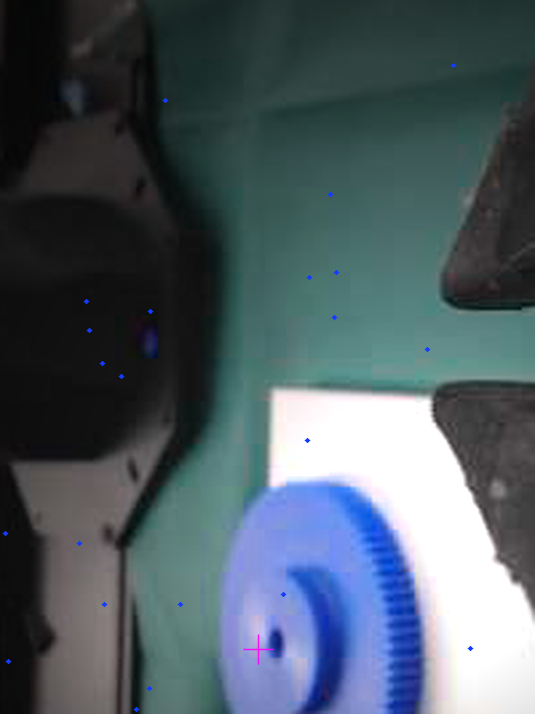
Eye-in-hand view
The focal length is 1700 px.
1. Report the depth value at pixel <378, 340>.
0.58 m
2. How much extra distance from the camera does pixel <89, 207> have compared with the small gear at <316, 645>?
0.14 m
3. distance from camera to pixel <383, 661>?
0.55 m
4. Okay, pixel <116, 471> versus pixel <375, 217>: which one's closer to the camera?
pixel <375, 217>
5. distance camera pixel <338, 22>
0.60 m
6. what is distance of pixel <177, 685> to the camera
0.67 m
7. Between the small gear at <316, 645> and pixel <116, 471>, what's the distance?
0.16 m
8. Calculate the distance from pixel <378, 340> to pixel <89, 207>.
0.17 m
